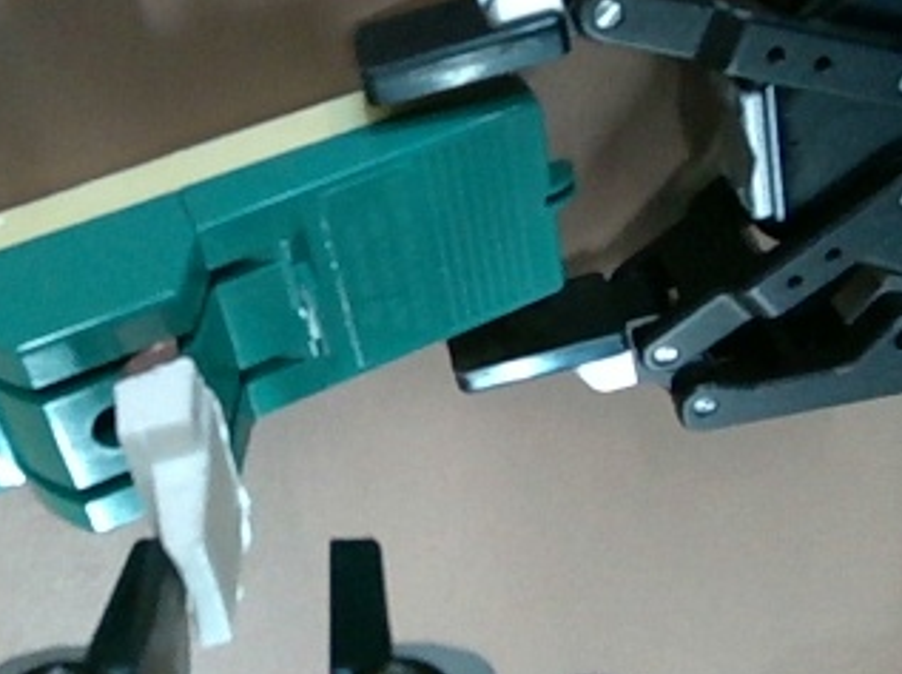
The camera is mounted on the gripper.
Input: Can you estimate how long the lever is? Give it in centimetres. Reply in plain English.
Output: The span of the lever along its longest direction is 3.6 cm.
Input: How far off is the switch at pixel (277, 271) from the lever at pixel (189, 499)? Give it in centimetres. Reply in plain English.
Output: Going straight from the lever to the switch covers 5.2 cm.
Input: Which would the camera see as farther away: the lever or the switch? Reply in plain English.
Output: Depth comparison of the lever and the switch: the farther is the switch.
